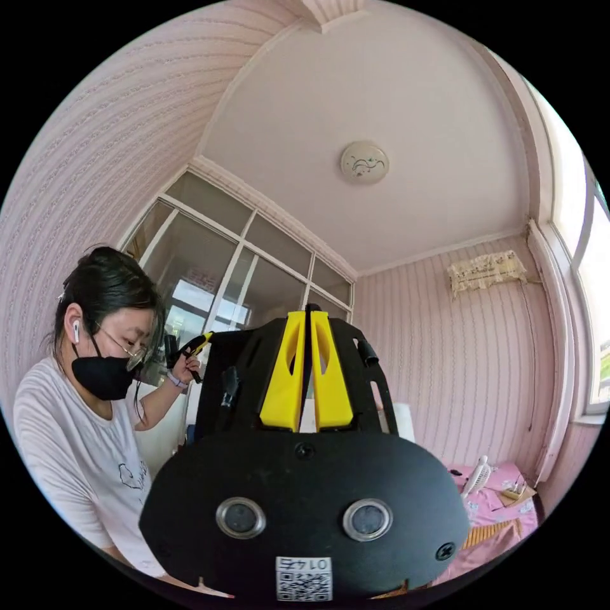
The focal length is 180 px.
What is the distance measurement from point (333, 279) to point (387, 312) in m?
1.034

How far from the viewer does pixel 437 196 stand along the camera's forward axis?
147.6 centimetres

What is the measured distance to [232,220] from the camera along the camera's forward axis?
182.4 centimetres

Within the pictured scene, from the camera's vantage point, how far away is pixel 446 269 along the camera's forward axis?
2092mm

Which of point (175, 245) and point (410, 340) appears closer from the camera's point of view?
point (175, 245)

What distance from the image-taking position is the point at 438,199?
1503 mm

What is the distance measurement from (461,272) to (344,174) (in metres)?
1.857

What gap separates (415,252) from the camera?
2.453 metres

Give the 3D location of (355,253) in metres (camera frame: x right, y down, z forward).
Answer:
(0.824, -0.945, 2.789)

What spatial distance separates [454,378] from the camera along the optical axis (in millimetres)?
1608

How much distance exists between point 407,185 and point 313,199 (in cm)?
113.5

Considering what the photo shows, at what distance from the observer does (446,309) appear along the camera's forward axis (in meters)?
1.959

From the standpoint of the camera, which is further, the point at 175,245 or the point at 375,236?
the point at 375,236

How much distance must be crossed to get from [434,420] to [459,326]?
3.977 ft

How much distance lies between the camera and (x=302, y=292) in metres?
2.448

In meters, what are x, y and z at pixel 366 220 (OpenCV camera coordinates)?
(0.806, -1.207, 2.110)

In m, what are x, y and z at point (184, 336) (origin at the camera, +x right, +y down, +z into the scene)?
(-1.119, 0.234, 1.414)

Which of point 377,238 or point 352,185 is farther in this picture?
point 377,238

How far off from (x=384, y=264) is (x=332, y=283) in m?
1.004

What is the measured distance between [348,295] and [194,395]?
9.160 ft

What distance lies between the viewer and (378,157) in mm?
1254
